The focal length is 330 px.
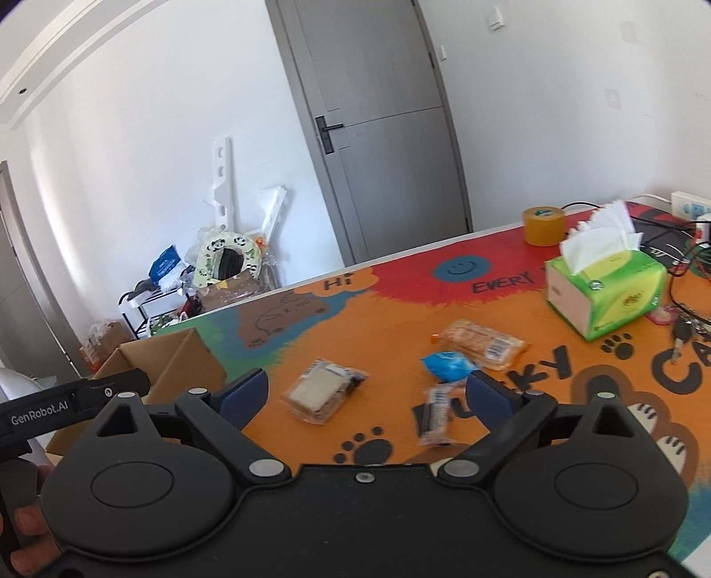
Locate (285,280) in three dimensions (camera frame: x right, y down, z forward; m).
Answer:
(-0.509, -0.090, 2.090)

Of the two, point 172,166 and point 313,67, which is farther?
point 172,166

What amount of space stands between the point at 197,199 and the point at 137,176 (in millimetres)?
484

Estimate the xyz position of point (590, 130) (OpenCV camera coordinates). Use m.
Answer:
(0.632, -0.461, 0.690)

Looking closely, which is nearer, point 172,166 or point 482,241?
point 482,241

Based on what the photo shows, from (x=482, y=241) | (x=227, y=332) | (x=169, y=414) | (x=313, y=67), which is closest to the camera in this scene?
(x=169, y=414)

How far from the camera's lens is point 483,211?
5.816 feet

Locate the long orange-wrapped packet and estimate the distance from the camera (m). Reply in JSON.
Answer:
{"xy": [482, 344], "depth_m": 0.314}

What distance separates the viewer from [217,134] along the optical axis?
5.399 feet

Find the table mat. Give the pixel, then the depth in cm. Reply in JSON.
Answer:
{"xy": [511, 320], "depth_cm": 37.1}

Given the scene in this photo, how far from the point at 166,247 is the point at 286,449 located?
82.26 inches

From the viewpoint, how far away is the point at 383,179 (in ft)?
6.148

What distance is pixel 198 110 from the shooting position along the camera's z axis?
156.4 centimetres

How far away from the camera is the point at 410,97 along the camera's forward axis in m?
1.667

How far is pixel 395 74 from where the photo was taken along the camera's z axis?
5.252ft

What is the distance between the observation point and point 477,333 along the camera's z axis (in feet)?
1.085

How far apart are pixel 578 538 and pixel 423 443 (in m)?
0.241

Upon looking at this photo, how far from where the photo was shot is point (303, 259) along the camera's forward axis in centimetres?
204.2

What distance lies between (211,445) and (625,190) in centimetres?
96.9
